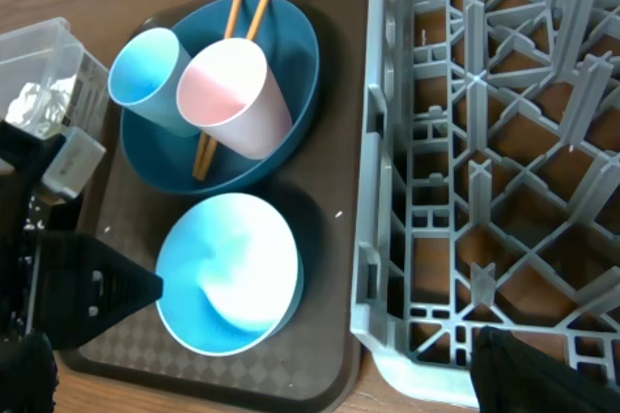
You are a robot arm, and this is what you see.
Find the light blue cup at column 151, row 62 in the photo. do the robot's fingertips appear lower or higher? The robot's fingertips are lower in the photo.
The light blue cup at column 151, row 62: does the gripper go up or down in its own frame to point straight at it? Shift up.
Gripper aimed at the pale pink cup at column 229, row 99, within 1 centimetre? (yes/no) No
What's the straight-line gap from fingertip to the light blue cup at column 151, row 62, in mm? approx 351 millimetres
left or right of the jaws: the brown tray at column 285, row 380 Confirmed: right.
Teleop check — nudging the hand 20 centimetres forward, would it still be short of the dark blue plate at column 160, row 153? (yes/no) Yes
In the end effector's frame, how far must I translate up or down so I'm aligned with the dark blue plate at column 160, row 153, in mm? Shift 50 millimetres down.
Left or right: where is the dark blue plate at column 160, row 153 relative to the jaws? Going by the photo, left.
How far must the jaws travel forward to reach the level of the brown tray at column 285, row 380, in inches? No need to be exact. Still 6 inches.
